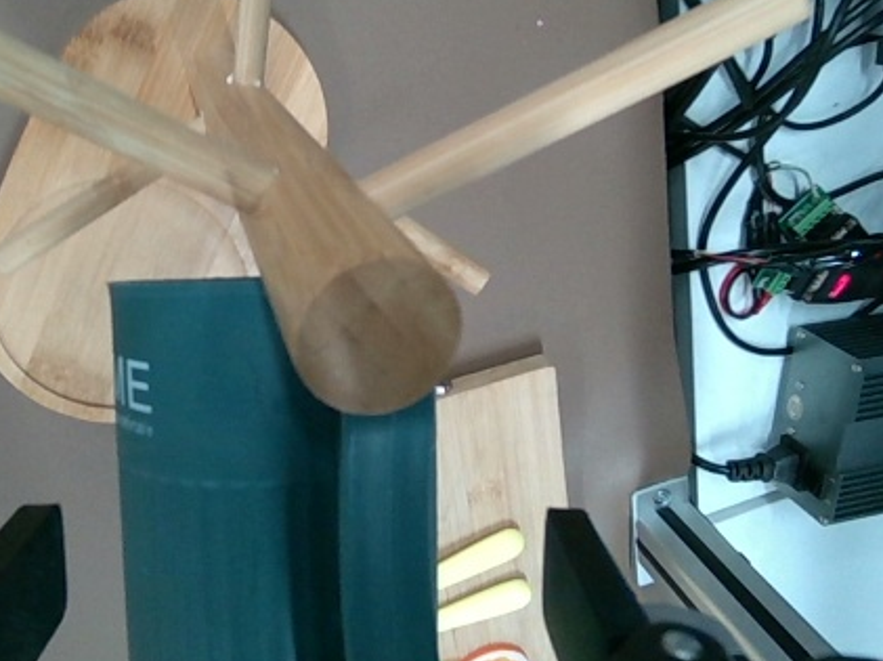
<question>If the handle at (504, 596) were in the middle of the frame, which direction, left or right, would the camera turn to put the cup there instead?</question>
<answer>left</answer>
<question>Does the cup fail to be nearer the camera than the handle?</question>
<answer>no</answer>
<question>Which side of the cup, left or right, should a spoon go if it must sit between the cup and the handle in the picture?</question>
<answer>right</answer>
